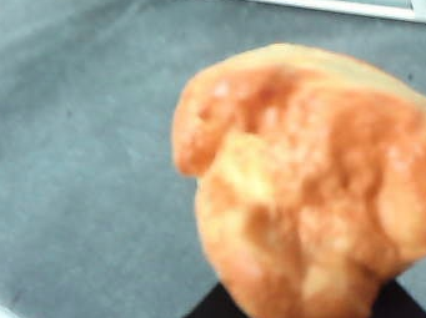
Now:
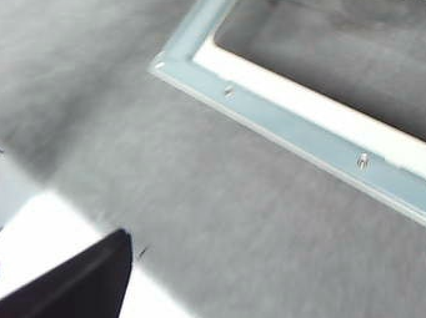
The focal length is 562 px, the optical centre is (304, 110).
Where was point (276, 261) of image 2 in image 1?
[148, 277]
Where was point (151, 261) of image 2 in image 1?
[25, 303]
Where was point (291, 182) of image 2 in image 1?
[159, 203]
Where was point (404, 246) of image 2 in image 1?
hidden
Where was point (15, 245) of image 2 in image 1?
out of view
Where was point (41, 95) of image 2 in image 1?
out of view
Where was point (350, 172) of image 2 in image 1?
hidden
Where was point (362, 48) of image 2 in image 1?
hidden
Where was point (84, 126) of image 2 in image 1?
out of view
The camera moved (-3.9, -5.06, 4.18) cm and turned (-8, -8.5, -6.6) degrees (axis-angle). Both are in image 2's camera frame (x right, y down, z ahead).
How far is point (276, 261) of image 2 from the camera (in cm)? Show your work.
Same point in image 1: (148, 277)
Lens distortion: small
Without the rotation = (148, 277) rotated by (8, 8.5, 6.6) degrees = (225, 178)
Shift in y = 178 - 261 = -83 px
Pixels from centre = 178 - 110 = 68 px
Depth = (focal length * move down - pixels from centre * move ahead) / shift = (562 * (-5.06) - 68 * 4.18) / (-83) = (-2843.72 - 284.24) / (-83) = -3127.96 / (-83) = 37.7 cm
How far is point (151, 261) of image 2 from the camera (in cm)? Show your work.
Same point in image 1: (25, 303)
Lens distortion: small
Without the rotation = (25, 303) rotated by (8, 8.5, 6.6) degrees = (116, 185)
Shift in y = 185 - 261 = -76 px
Pixels from centre = 185 - 110 = 75 px
Depth = (focal length * move down - pixels from centre * move ahead) / shift = (562 * (-5.06) - 75 * 4.18) / (-76) = (-2843.72 - 313.5) / (-76) = -3157.22 / (-76) = 41.5 cm
